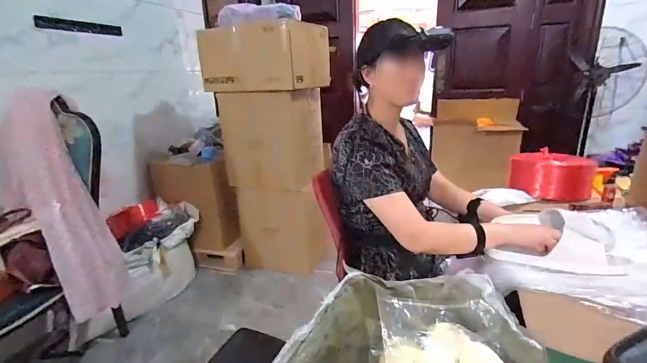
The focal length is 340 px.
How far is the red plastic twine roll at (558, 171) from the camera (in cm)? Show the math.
Edges: (508, 167), (592, 185)
Actual size ≈ 31.1 cm
Size in the image = √((592 - 508)² + (185 - 167)²) = 86 px
Depth = focal length · actual size / size in the image = 340 · 31.1 / 86 = 123.0 cm
